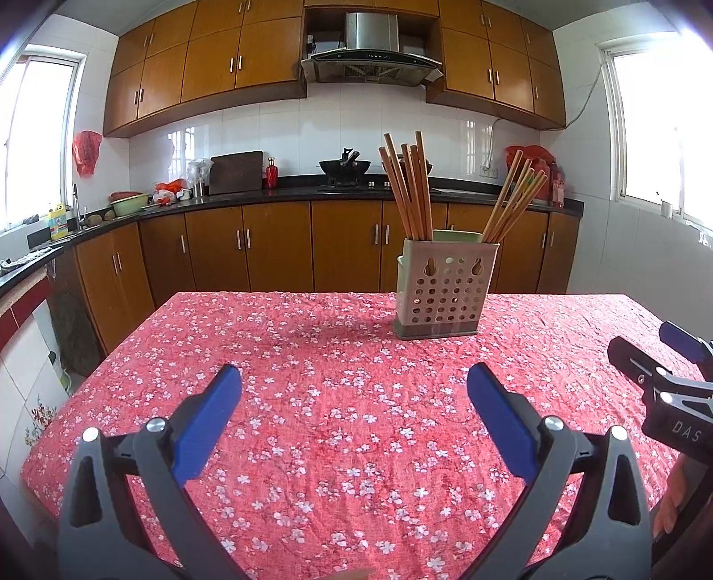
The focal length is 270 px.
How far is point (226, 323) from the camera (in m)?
0.408
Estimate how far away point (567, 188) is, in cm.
158.3
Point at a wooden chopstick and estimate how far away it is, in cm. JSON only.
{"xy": [407, 230], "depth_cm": 31.6}
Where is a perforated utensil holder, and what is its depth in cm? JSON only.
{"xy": [444, 275], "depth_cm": 34.3}
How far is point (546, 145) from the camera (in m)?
1.701
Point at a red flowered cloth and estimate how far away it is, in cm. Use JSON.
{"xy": [355, 452], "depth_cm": 21.2}
